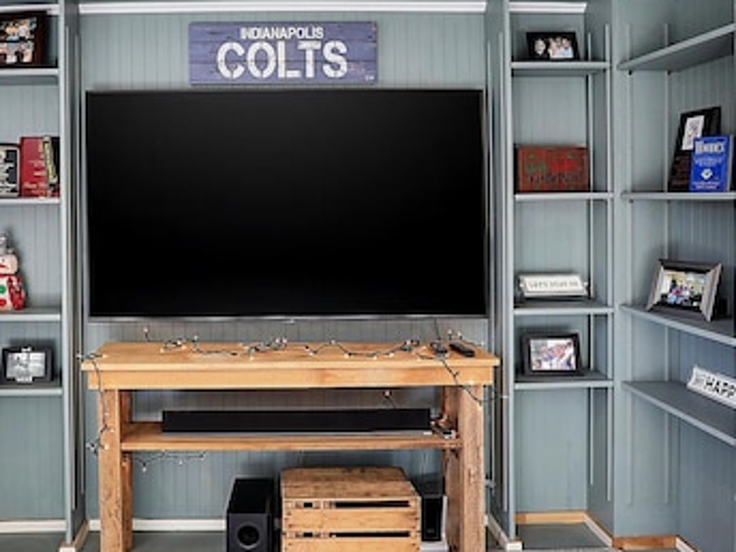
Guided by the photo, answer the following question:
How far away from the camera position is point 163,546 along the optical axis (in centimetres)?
348

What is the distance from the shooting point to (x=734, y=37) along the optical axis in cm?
279

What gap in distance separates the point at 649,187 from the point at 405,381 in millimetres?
1403

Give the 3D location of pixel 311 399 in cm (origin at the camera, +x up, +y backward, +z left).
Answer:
(-55, -362, 26)

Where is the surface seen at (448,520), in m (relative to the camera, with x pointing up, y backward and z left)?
(-1.07, -3.61, -0.34)

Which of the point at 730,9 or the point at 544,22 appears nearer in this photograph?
the point at 730,9

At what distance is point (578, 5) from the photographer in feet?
12.3

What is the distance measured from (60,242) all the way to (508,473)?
2215mm

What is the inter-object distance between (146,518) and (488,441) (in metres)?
1.61

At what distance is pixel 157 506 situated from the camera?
3.63 m

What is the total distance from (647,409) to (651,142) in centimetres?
116

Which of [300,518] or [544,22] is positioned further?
[544,22]

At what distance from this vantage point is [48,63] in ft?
10.9

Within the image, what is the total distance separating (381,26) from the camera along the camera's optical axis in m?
3.63

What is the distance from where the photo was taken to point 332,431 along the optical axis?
10.5 feet

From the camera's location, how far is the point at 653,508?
12.1 ft

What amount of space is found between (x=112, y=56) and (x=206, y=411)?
1649mm

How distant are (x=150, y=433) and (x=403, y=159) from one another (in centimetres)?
156

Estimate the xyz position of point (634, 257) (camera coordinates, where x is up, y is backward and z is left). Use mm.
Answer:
(84, -3627, -1140)

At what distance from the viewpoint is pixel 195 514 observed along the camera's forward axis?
12.0 ft

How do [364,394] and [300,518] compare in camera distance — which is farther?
[364,394]
